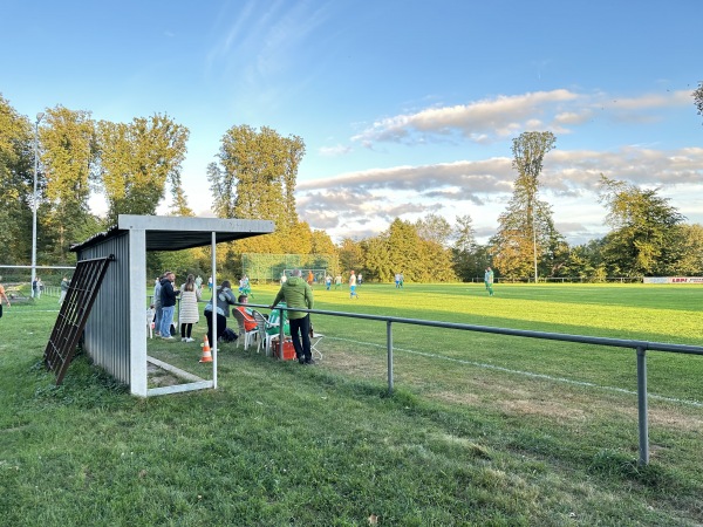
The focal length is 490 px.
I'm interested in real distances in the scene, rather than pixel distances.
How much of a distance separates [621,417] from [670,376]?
265 cm

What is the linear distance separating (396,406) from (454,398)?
91 centimetres

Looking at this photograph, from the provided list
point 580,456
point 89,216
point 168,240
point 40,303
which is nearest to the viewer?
point 580,456

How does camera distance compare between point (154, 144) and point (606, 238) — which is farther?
point (606, 238)

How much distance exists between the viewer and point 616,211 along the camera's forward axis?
64.5 meters

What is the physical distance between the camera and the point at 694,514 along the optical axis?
3.14 metres

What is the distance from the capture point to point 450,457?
4.06 metres

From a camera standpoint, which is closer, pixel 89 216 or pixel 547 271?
pixel 89 216

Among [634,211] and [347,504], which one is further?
[634,211]

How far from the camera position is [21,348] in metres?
10.1

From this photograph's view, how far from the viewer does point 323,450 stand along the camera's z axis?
13.7ft

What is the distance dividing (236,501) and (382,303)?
801 inches

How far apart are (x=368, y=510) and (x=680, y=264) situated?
225 feet

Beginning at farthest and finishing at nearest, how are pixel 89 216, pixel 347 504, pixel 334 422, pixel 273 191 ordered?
pixel 273 191
pixel 89 216
pixel 334 422
pixel 347 504

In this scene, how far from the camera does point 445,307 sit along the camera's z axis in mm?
20812

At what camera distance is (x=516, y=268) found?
67.6 m

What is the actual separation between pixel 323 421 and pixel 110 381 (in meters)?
3.35

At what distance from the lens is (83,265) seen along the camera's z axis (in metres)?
8.84

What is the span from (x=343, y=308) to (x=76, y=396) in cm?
1508

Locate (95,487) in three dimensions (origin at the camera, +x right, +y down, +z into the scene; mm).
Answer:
(-1869, 1638, 3584)

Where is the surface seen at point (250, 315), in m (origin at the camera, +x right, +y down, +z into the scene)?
(-2.20, 1.13, 10.67)

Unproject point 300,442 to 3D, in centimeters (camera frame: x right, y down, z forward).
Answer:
(-46, 161, 442)

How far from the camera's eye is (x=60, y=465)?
13.1ft
